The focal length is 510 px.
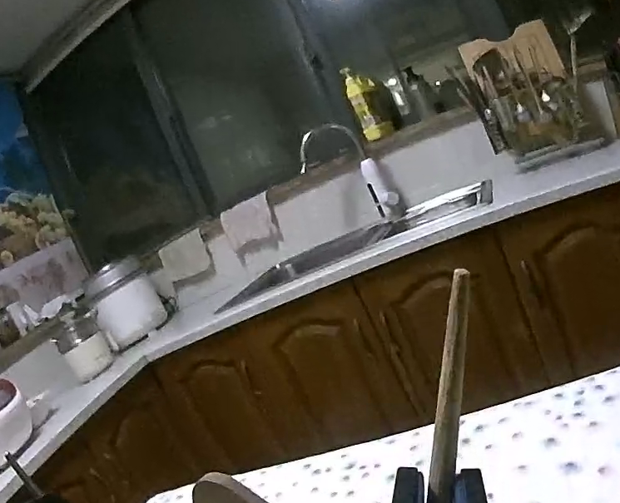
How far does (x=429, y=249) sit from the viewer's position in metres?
1.126

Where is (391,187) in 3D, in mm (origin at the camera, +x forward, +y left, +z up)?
(1586, -248, 202)

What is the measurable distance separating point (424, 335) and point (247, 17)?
4.720 ft

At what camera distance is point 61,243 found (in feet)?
7.171

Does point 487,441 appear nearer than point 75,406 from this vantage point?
Yes

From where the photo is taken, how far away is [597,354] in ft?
3.421

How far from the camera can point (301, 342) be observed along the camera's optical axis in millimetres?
1286

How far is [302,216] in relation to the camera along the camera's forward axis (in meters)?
1.783

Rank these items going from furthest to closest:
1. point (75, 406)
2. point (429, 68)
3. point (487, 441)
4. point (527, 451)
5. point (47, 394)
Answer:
point (429, 68)
point (47, 394)
point (75, 406)
point (487, 441)
point (527, 451)

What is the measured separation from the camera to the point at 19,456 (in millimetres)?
1068

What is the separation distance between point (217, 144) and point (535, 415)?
1835 mm

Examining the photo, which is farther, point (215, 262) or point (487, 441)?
point (215, 262)

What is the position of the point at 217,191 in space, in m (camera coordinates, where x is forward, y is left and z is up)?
(2.071, 0.381, 0.249)

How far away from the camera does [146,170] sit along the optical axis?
2161 mm

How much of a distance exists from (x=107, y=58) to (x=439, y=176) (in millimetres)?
1593

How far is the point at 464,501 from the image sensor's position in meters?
0.092

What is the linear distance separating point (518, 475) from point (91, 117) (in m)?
2.356

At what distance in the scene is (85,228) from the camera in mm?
2319

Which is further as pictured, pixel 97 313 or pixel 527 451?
pixel 97 313

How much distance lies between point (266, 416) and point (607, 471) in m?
1.193

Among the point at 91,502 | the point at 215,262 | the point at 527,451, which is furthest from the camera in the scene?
the point at 215,262

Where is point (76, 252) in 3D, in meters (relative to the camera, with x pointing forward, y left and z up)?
(2.253, 1.107, 0.042)

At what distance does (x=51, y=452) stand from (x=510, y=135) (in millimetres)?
1439
